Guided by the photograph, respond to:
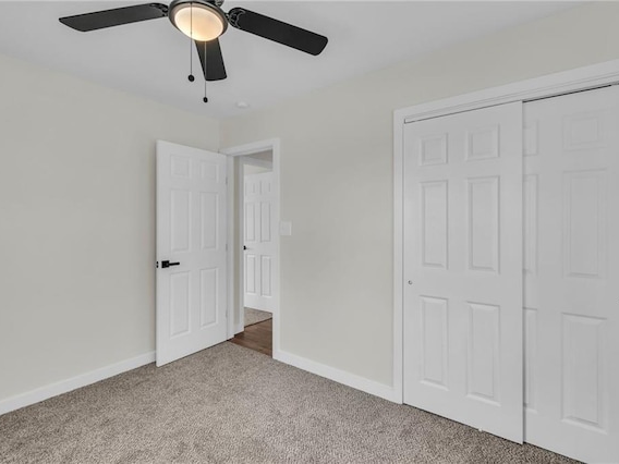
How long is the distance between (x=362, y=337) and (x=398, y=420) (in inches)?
24.3

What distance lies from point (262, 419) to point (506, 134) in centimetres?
234

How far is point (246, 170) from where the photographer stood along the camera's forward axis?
5229 mm

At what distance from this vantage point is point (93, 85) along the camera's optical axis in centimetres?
271

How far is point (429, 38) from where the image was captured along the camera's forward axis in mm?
2081

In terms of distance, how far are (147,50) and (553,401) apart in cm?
326

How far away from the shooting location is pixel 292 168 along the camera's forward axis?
304 cm

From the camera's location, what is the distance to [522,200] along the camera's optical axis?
196 centimetres

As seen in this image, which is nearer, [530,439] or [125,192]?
[530,439]

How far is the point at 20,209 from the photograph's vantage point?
7.70 feet

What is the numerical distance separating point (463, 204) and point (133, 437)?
248 centimetres

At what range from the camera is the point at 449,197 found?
7.16 feet

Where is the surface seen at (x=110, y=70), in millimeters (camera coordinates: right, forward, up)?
(-1474, 2496, 1199)

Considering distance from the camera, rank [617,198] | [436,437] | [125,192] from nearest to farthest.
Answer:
[617,198]
[436,437]
[125,192]

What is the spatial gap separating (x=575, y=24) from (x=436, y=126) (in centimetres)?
83

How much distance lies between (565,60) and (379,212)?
135 centimetres

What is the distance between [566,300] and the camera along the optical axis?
6.08ft

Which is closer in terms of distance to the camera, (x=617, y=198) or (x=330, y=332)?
(x=617, y=198)

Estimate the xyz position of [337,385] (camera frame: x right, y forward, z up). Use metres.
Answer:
(0.22, 2.68, -1.22)

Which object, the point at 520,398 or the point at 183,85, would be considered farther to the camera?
the point at 183,85

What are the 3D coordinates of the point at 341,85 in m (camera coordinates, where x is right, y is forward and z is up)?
(0.26, 2.71, 1.18)

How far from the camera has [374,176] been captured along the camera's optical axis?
2.53 m

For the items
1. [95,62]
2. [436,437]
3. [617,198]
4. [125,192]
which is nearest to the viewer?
[617,198]
